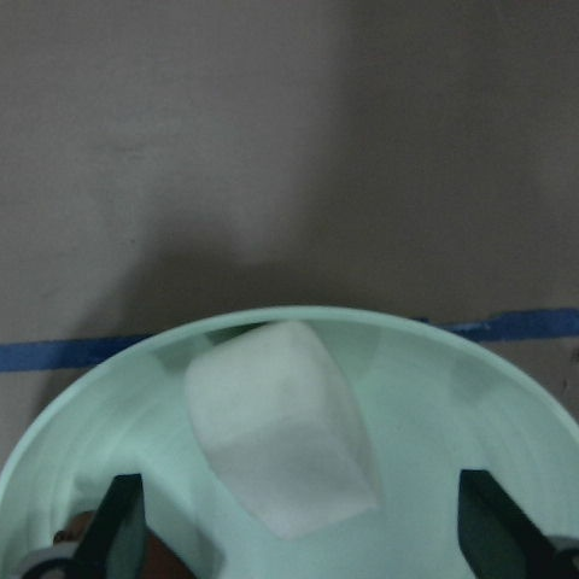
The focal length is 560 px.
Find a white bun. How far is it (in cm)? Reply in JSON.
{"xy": [282, 439], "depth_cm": 15.0}
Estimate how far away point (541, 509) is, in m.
0.184
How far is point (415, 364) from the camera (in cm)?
17.4
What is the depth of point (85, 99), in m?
0.149
